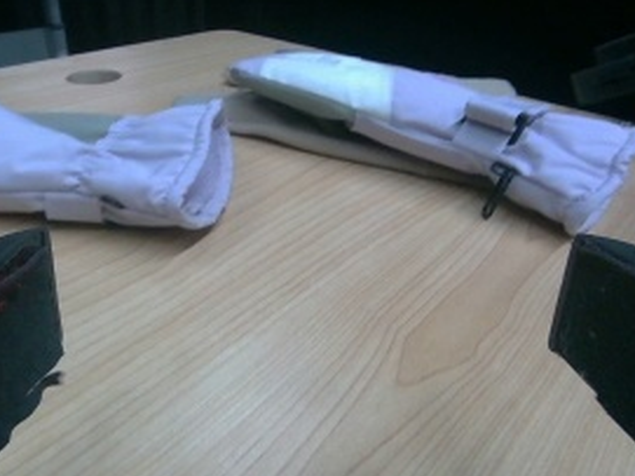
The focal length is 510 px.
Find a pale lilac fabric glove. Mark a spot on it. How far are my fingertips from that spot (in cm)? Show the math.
Where the fingertips would meet: at (301, 266), depth: about 11.4 cm
Pale lilac fabric glove: at (551, 155), depth: about 25.5 cm
Ahead = object depth - fingertip depth = 25.5 - 11.4 = 14.1 cm
Right of the fingertips: about 13.8 cm
Down from the fingertips: about -4.6 cm
Total distance = sqrt(ahead^2 + right^2 + down^2) = sqrt(14.1^2 + 13.8^2 + (-4.6)^2) = 20.3 cm
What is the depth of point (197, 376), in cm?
17.2
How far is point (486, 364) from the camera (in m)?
0.179
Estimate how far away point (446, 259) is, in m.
0.235
